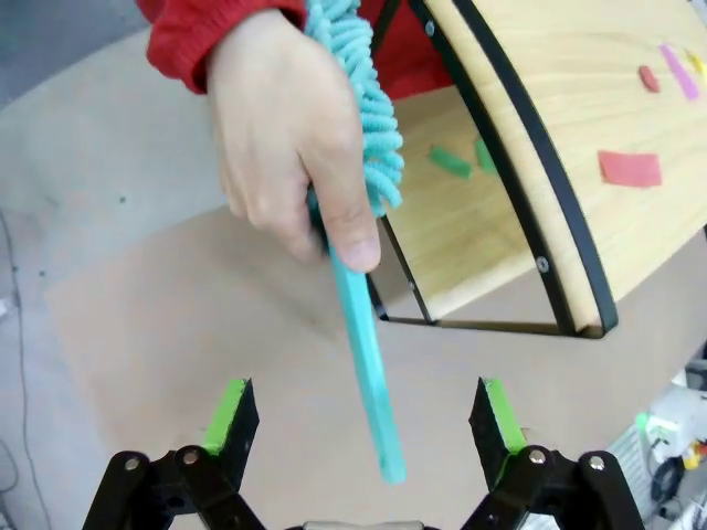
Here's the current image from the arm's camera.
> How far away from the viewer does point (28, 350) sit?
About 44.4 in from the camera.
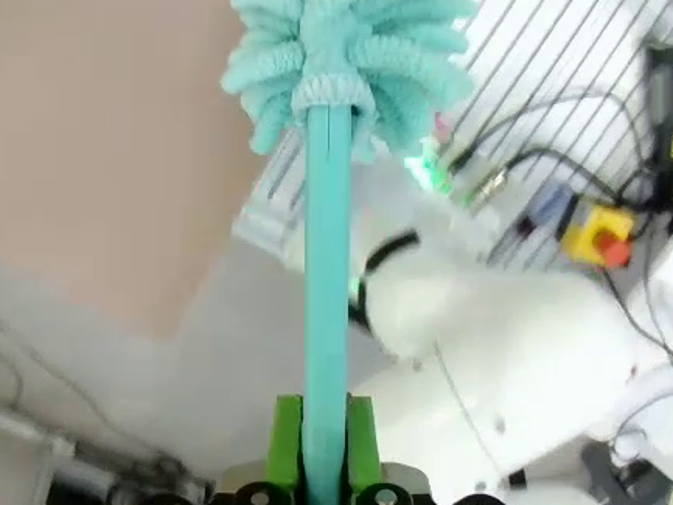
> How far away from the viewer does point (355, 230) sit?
About 22.7 in from the camera.
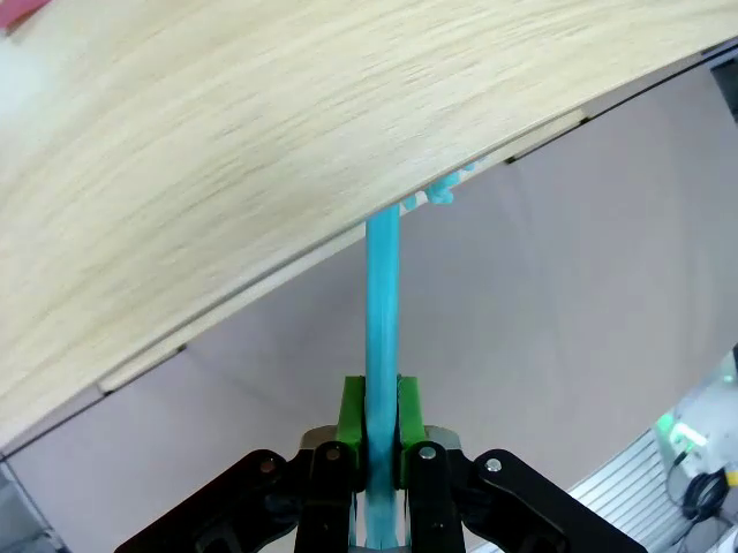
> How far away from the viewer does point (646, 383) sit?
About 17.7 in from the camera.
